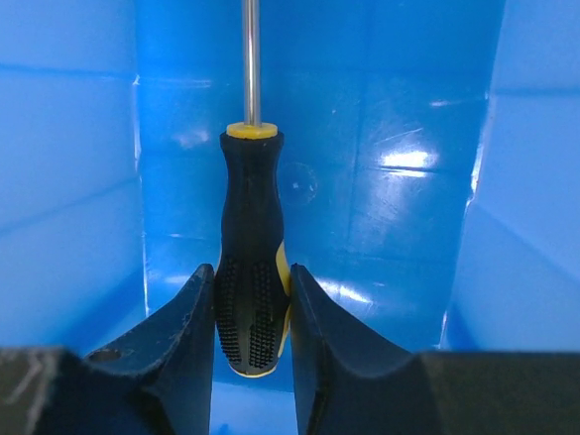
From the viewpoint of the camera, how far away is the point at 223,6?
0.489 feet

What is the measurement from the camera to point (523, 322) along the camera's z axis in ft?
0.381

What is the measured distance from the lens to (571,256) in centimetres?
9.8

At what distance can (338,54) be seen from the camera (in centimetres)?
15.0

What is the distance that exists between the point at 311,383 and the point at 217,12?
0.421 ft

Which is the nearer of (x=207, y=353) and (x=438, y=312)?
(x=207, y=353)

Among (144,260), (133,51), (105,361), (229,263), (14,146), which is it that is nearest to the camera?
(105,361)

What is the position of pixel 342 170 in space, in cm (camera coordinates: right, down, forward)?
(1.9, -1.7, 16.1)

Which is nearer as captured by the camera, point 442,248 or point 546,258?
point 546,258

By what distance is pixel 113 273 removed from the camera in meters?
0.153

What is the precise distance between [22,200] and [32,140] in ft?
0.052

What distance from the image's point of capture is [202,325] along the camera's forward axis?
9.2 centimetres

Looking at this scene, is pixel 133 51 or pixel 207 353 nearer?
pixel 207 353

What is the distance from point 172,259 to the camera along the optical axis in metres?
0.176

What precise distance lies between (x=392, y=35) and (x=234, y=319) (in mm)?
107

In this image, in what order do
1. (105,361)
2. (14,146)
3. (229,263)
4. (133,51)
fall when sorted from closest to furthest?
(105,361)
(14,146)
(229,263)
(133,51)

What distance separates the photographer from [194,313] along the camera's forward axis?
0.317 ft

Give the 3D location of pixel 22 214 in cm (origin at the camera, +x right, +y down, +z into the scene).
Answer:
(-6.8, -0.1, 10.4)

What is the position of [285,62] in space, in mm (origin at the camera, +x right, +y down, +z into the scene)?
(-2, -55, 153)

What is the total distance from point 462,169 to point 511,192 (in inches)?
1.09

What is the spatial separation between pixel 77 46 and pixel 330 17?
82 mm

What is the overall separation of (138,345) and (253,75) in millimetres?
78

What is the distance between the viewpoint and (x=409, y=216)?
163 mm
